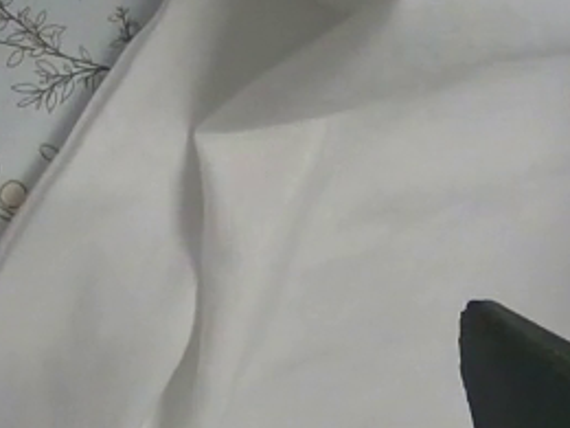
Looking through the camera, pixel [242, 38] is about 233 millimetres away.
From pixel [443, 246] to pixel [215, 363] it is 94 millimetres.
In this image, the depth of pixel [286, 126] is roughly 250 millimetres.
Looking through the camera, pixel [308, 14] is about 242 millimetres away.
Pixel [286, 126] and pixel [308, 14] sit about 32 millimetres from each other.
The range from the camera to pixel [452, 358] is 327 millimetres.
